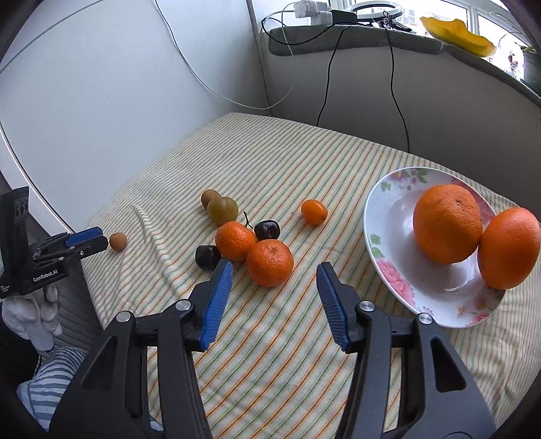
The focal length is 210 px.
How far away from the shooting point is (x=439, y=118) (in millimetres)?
296

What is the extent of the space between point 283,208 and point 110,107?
0.363 metres

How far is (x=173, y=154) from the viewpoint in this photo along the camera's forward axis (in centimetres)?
37.7

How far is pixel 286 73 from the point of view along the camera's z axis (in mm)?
459

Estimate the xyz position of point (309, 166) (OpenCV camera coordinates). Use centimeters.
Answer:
(5.1, -6.3, 27.3)

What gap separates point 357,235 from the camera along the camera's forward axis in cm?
19.2

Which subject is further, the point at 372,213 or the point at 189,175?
the point at 189,175

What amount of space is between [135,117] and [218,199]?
11.15 inches

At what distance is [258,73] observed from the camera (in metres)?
0.497

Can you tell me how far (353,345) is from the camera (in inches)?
2.42

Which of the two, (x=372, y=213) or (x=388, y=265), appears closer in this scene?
(x=388, y=265)

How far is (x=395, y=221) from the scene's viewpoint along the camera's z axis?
0.588 ft

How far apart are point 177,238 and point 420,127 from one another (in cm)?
50.6

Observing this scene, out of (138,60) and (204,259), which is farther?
(138,60)

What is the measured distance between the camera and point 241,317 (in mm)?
156

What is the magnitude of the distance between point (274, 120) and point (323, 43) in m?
0.227

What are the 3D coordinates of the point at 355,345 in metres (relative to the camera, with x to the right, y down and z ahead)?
(0.031, 0.049, 0.061)

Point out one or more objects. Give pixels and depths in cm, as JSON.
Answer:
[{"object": "brown fruit", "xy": [117, 240], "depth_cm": 22.0}, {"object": "floral plate", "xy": [392, 270], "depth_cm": 13.7}, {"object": "small orange kumquat", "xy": [313, 212], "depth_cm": 19.9}]
